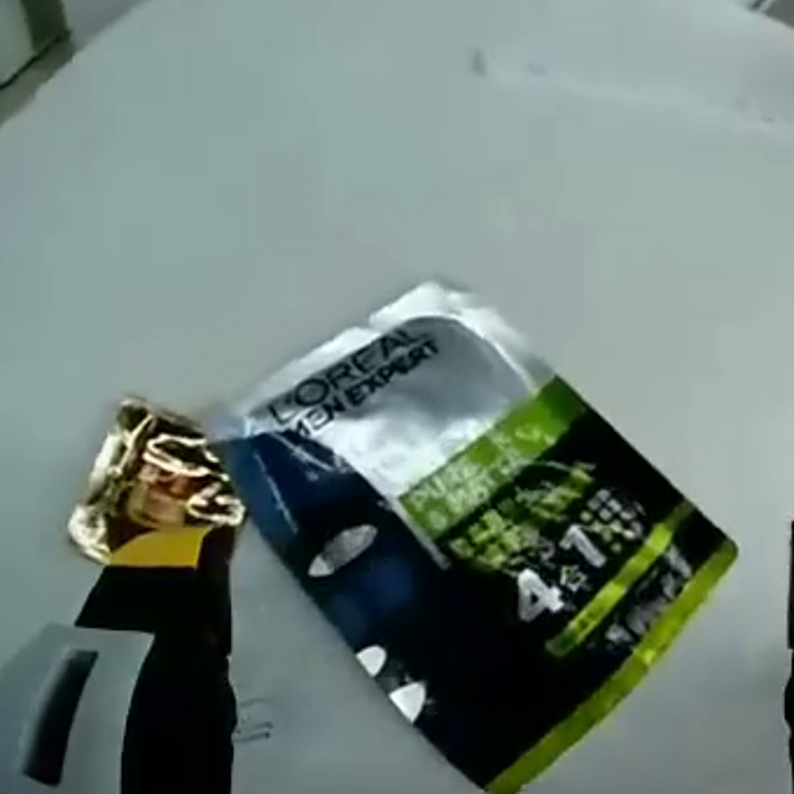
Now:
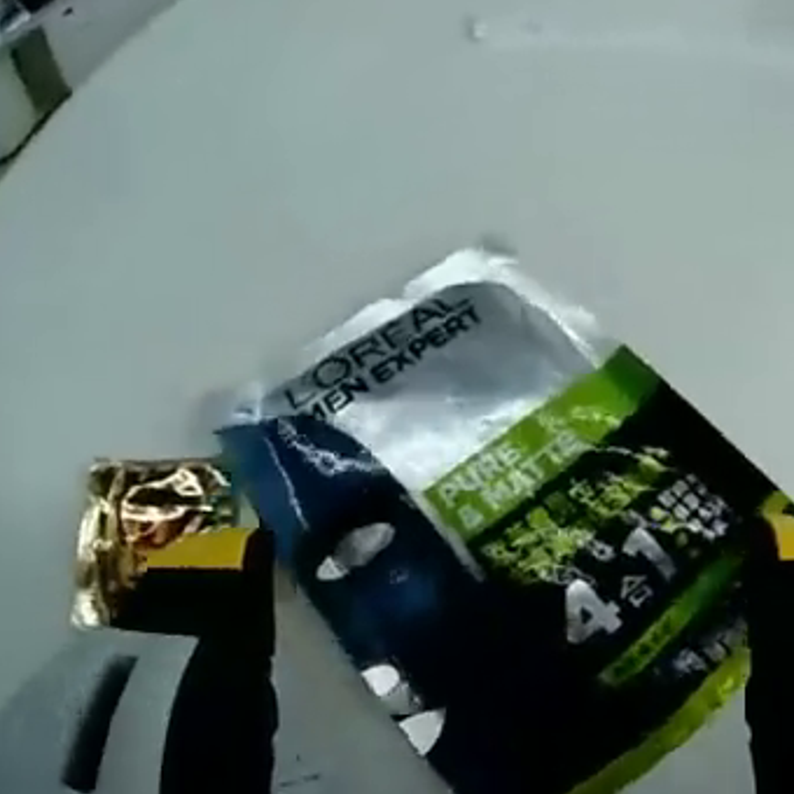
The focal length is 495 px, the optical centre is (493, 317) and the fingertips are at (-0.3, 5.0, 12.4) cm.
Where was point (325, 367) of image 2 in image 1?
[306, 388]
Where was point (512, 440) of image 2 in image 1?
[469, 455]
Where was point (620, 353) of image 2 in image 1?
[553, 383]
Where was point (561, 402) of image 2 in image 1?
[507, 423]
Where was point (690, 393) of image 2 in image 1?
[616, 422]
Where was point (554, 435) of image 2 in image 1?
[503, 451]
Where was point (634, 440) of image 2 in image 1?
[567, 456]
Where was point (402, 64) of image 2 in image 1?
[404, 89]
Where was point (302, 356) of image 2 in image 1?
[283, 376]
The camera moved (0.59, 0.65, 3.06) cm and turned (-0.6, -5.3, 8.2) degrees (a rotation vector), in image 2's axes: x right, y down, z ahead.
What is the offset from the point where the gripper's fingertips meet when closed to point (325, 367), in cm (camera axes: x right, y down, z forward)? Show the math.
Match in image 1: (306, 388)
Lens distortion: small
With the camera's turn undone = (306, 388) rotated by (0.6, 5.3, -8.2) degrees = (368, 403)
Parallax in x = 368 − 325 = 43 px
Pixels from centre = 368 − 493 = -125 px
Depth = (focal length × move right − pixels from centre × move ahead) / parallax = (495 × 0.59 − (-125) × 3.06) / 43 = (292.05 − (-382.5)) / 43 = 674.55 / 43 = 15.7 cm
Right of the camera ≈ -5.6 cm
Down from the camera ≈ 1.7 cm
From the fingertips = (right, down, depth) − fingertips = (-5.6, 1.7, 15.7) − (-0.3, 5.0, 12.4) = (-5.3, -3.3, 3.3) cm
Between the fingers? no
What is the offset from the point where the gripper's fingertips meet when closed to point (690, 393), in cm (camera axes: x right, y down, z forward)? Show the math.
Match in image 1: (616, 422)
Lens distortion: too large to triangulate
Estimated depth ≈ 14.1 cm
Right of the camera ≈ 6.0 cm
Down from the camera ≈ 2.3 cm
From the fingertips = (right, down, depth) − fingertips = (6.0, 2.3, 14.1) − (-0.3, 5.0, 12.4) = (6.3, -2.7, 1.7) cm
Between the fingers? no
